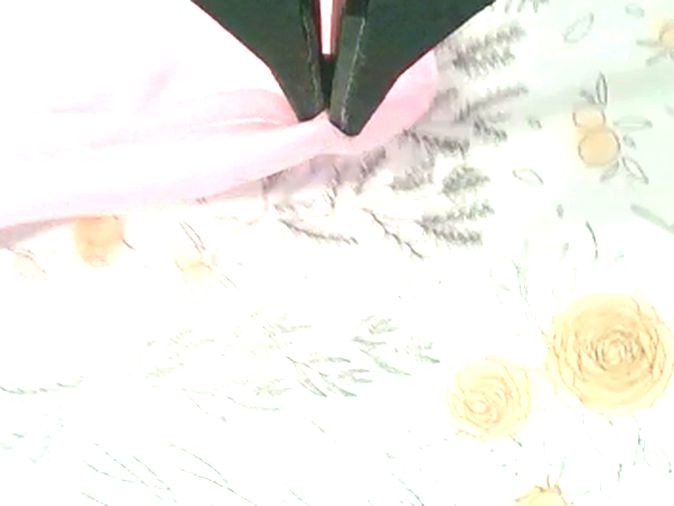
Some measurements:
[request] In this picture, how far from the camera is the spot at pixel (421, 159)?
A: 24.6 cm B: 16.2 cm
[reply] A
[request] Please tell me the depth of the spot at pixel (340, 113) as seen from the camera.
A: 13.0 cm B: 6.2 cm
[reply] A
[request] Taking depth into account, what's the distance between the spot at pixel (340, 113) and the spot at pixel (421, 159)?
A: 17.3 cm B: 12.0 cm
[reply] B
